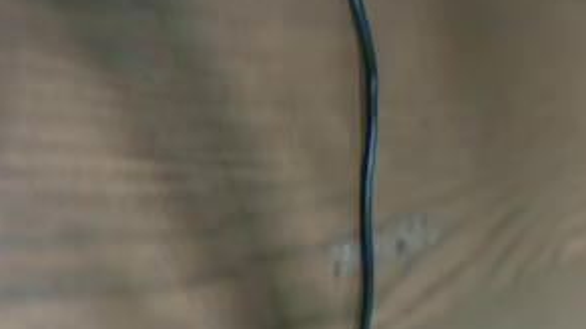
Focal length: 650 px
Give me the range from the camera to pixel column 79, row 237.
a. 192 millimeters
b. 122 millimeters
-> a
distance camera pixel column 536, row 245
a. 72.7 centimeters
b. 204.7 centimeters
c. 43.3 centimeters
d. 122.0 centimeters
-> c
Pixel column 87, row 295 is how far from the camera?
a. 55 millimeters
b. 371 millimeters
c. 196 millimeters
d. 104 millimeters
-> c
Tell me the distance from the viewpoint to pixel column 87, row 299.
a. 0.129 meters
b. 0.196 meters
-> b
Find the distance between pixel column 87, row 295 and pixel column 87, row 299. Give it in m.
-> 0.001 meters
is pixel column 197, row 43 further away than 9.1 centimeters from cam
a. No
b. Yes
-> b
